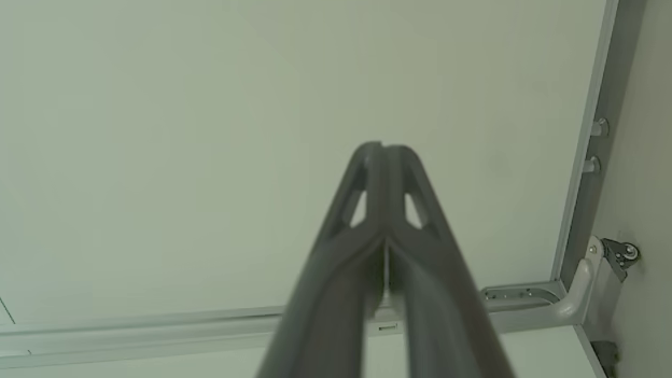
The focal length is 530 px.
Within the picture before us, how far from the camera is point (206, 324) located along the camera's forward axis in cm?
113.8

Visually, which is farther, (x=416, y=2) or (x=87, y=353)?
(x=87, y=353)

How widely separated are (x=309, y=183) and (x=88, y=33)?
0.44m

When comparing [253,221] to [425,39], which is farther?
[253,221]

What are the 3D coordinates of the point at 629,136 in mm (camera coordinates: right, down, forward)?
(514, -90, 889)

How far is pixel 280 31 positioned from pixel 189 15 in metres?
0.14

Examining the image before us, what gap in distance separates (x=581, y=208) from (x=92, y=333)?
1.03 metres

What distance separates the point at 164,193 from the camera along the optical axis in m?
0.98

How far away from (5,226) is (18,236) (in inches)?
1.14

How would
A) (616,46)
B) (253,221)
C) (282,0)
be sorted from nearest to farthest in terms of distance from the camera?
1. (282,0)
2. (616,46)
3. (253,221)

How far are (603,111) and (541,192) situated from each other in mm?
191

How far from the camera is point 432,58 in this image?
82.9 centimetres

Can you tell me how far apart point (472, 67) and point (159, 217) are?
627 millimetres

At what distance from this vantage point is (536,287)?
44.87 inches

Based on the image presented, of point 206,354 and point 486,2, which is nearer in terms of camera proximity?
point 486,2

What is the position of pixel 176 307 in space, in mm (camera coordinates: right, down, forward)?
(-330, 242, 1160)

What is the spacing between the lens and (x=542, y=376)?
3.141 feet

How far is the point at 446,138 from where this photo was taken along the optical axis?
0.92m

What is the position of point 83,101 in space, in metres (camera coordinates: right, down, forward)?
(-0.408, -0.142, 0.865)

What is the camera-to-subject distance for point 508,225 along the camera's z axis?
41.30 inches

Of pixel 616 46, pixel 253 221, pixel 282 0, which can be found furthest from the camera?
pixel 253 221

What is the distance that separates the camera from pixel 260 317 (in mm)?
1157

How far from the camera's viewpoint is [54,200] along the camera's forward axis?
0.99 m
